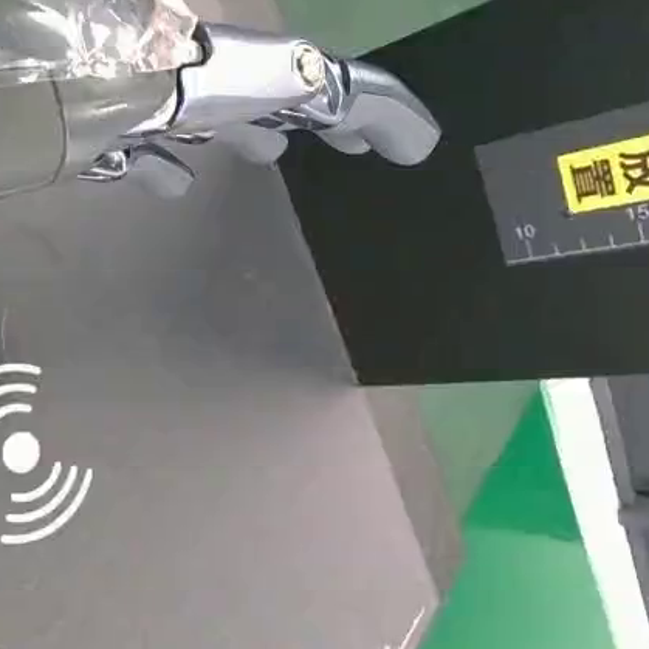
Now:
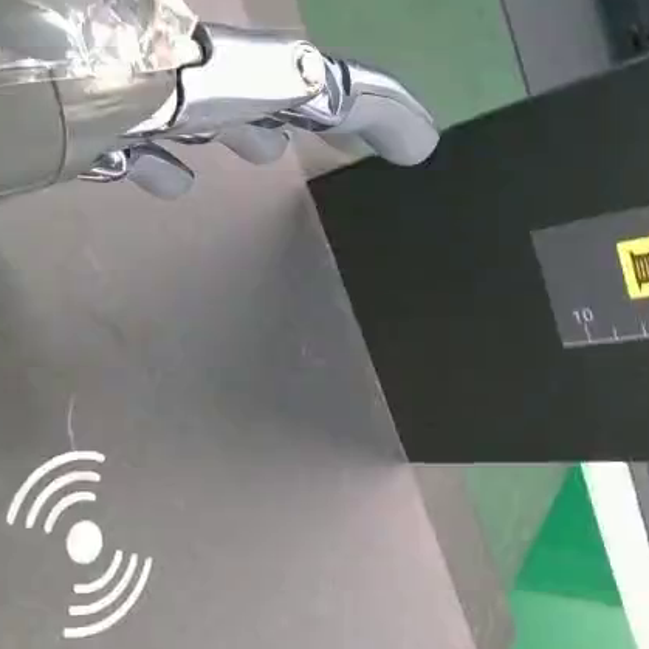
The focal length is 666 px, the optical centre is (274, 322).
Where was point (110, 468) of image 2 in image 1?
[48, 386]
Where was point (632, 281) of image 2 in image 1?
[572, 195]
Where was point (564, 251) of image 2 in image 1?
[506, 166]
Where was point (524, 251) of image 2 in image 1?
[468, 169]
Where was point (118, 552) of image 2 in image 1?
[57, 463]
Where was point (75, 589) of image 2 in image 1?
[12, 498]
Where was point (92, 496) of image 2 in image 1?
[28, 408]
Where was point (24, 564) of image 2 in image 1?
out of view
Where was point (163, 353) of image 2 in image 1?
[102, 270]
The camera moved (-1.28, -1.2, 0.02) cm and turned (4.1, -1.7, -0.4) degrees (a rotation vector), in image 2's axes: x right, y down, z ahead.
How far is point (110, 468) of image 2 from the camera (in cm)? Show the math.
Same point in image 1: (48, 386)
Lens distortion: small
Corrected for the turn = (48, 386) rotated by (-4.1, 1.7, 0.4) degrees = (67, 432)
Parallax in x = 67 - 110 = -43 px
Pixels from centre = 67 - 274 = -207 px
Depth = (focal length * move right - pixels from centre * move ahead) / parallax = (666 * (-1.28) - (-207) * 0.02) / (-43) = (-852.48 - (-4.14)) / (-43) = -848.34 / (-43) = 19.7 cm
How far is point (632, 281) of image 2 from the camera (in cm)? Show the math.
Same point in image 1: (572, 195)
Lens distortion: small
Corrected for the turn = (572, 195) rotated by (-4.1, 1.7, 0.4) degrees = (593, 245)
Parallax in x = 593 - 632 = -39 px
Pixels from centre = 593 - 274 = 319 px
Depth = (focal length * move right - pixels from centre * move ahead) / parallax = (666 * (-1.28) - 319 * 0.02) / (-39) = (-852.48 - 6.38) / (-39) = -858.86 / (-39) = 22.0 cm
